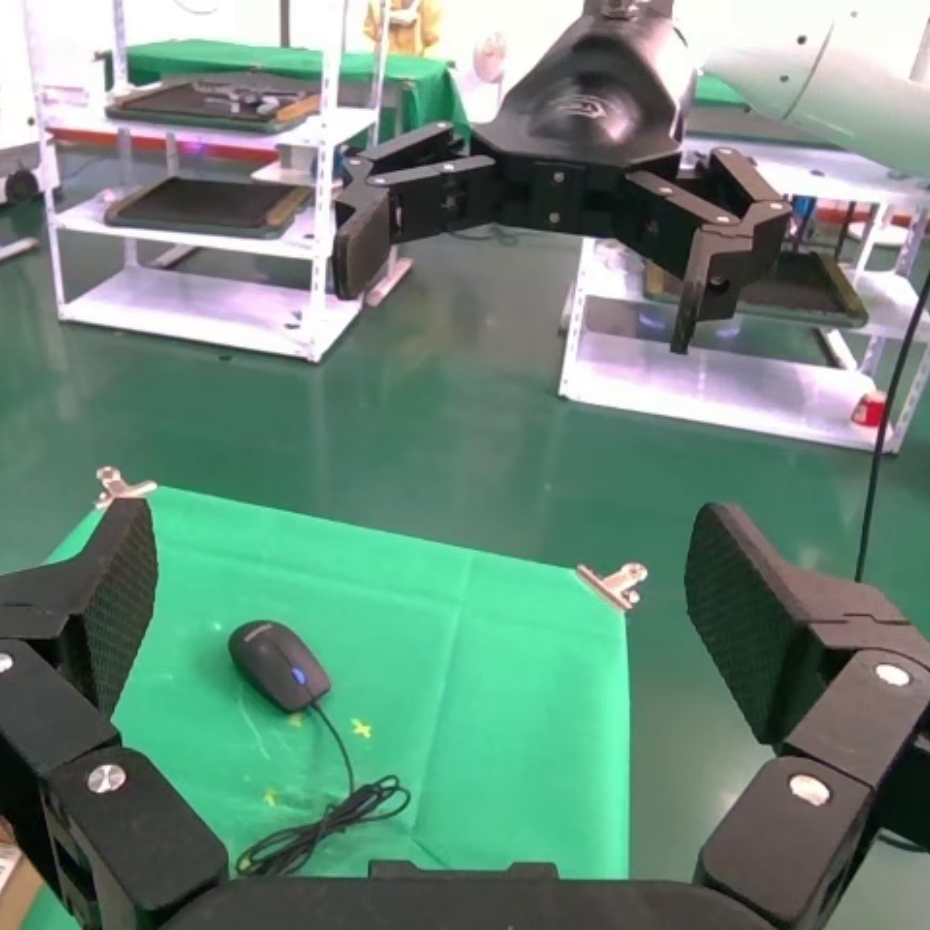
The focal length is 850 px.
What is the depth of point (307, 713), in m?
0.719
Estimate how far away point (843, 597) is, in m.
0.124
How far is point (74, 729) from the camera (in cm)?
9.3
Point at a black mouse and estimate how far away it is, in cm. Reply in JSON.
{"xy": [274, 659], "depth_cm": 71.7}
